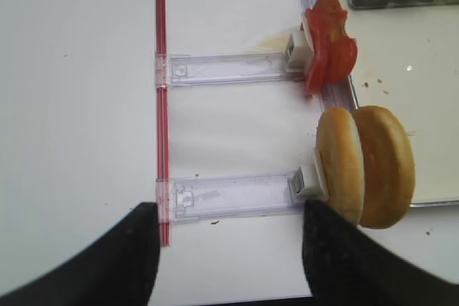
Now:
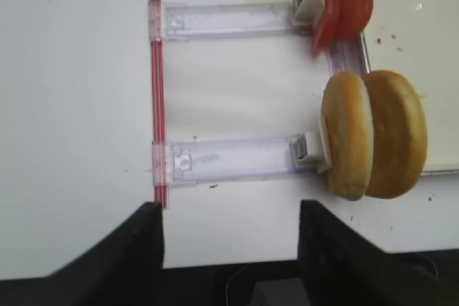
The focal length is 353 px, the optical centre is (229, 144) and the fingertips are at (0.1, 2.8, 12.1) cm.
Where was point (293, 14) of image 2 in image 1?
[286, 62]
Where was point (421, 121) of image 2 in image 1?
[407, 148]
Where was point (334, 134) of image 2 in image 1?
[328, 165]
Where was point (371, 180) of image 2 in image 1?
[364, 206]
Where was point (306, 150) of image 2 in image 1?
[302, 183]
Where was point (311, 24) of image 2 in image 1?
[303, 71]
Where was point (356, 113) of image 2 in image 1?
[346, 141]
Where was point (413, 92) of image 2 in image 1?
[398, 123]
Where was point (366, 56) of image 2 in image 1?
[354, 95]
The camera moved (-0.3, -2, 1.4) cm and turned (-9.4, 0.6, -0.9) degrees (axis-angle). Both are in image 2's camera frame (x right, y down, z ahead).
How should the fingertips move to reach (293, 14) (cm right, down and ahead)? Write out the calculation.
Same point in image 1: (286, 62)
Lens distortion: small
Without the rotation = (286, 62) rotated by (9.4, -0.6, 0.9) degrees = (287, -1)
Shift in y = -1 - 14 = -15 px
Pixels from centre = -1 - 144 = -145 px
Depth = (focal length * move down - pixels from centre * move ahead) / shift = (353 * (-2) - (-145) * 1.4) / (-15) = (-706 - (-203)) / (-15) = -503 / (-15) = 33.5 cm
Right of the camera = (x - centre x) * depth / focal length = (293 - 229) * 33.5 / 353 = 6.1 cm
Down from the camera = (y - centre y) * depth / focal length = (14 - 144) * 33.5 / 353 = -12.3 cm
From the fingertips = (right, down, depth) - fingertips = (6.1, -12.3, 33.5) - (0.1, 2.8, 12.1) = (6.0, -15.1, 21.4) cm
Between the fingers? no
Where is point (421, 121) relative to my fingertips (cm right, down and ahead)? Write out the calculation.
Same point in image 1: (407, 148)
Lens distortion: small
Without the rotation = (407, 148) rotated by (9.4, -0.6, 0.9) degrees = (405, 93)
Shift in y = 93 - 121 = -28 px
Pixels from centre = 93 - 144 = -51 px
Depth = (focal length * move down - pixels from centre * move ahead) / shift = (353 * (-2) - (-51) * 1.4) / (-28) = (-706 - (-71.4)) / (-28) = -634.6 / (-28) = 22.7 cm
Right of the camera ≈ 12.2 cm
Down from the camera ≈ -1.4 cm
From the fingertips = (right, down, depth) - fingertips = (12.2, -1.4, 22.7) - (0.1, 2.8, 12.1) = (12.1, -4.2, 10.6) cm
Between the fingers? no
